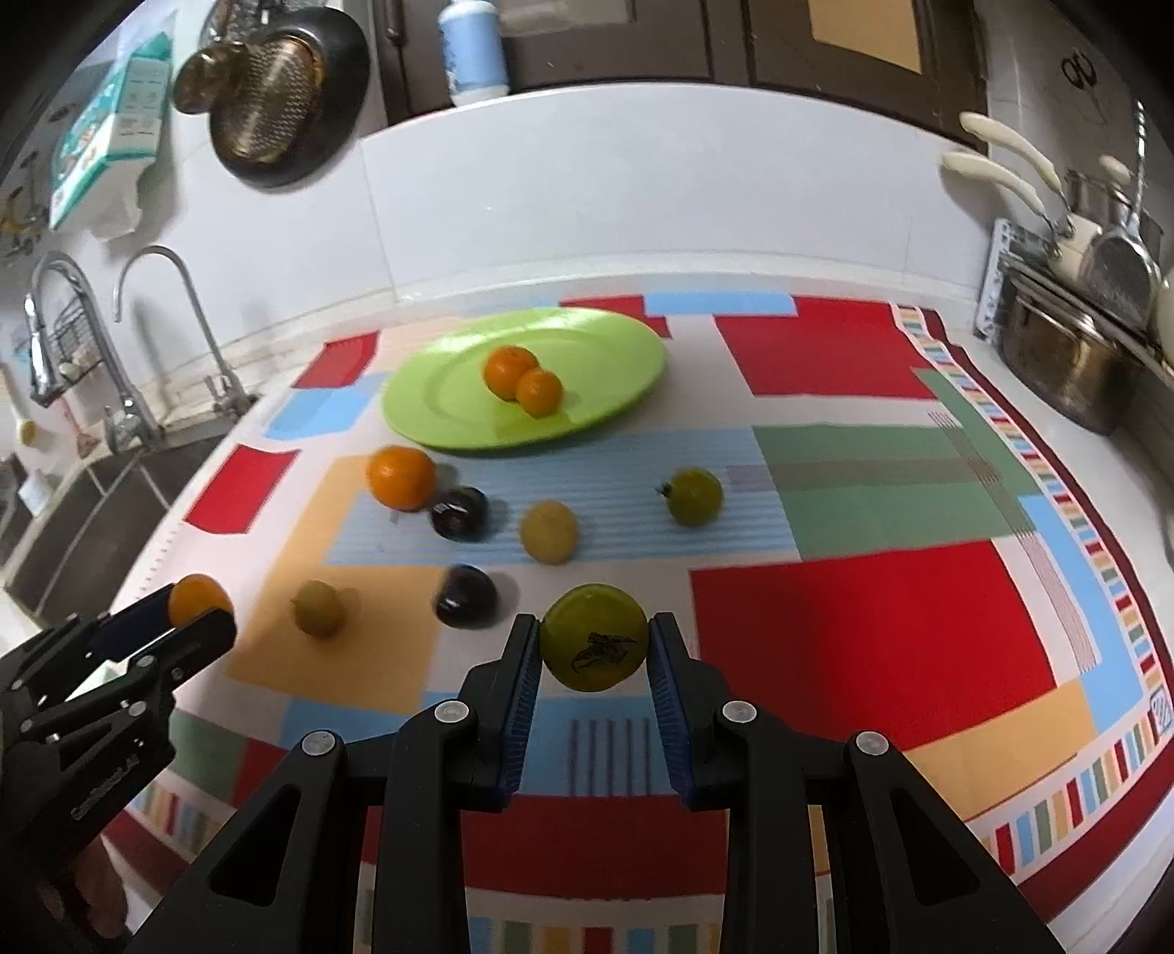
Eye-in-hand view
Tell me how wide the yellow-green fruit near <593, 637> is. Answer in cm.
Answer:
Looks like 2.8 cm.
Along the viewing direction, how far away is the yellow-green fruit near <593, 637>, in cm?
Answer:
The yellow-green fruit near <593, 637> sits about 10.7 cm away.
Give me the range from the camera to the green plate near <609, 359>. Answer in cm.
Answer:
Its depth is about 33.6 cm.
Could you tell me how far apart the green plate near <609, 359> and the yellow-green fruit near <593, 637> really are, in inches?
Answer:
Around 10.7 in.
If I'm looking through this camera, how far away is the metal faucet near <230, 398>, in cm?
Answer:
About 39.9 cm from the camera.
